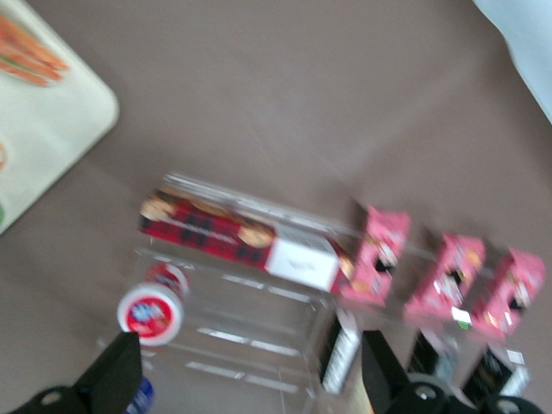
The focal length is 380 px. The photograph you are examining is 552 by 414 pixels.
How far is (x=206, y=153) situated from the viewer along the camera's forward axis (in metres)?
0.503

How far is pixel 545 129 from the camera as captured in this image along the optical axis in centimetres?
54.6

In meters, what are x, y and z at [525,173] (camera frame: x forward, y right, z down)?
(0.554, 0.369, -0.050)

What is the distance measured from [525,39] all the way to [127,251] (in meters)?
0.605

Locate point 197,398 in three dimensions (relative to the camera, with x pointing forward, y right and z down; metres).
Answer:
(0.561, -0.117, 0.283)

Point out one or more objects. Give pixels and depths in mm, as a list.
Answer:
- sandwich [7, 41]: 455 mm
- tray [47, 114]: 474 mm

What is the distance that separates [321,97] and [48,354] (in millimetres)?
516

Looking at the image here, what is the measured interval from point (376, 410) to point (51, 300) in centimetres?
52.8

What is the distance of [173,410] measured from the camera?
1.842 ft

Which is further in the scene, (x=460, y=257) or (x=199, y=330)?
(x=199, y=330)

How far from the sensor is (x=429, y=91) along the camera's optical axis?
520 mm

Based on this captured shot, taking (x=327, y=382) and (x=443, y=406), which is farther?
(x=327, y=382)

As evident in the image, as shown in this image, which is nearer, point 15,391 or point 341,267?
point 341,267

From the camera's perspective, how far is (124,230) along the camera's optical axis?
1.673 ft

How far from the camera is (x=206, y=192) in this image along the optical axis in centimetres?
51.1

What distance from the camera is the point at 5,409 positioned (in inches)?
21.12

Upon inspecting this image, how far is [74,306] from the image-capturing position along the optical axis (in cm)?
52.0

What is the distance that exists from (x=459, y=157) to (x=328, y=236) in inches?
8.76
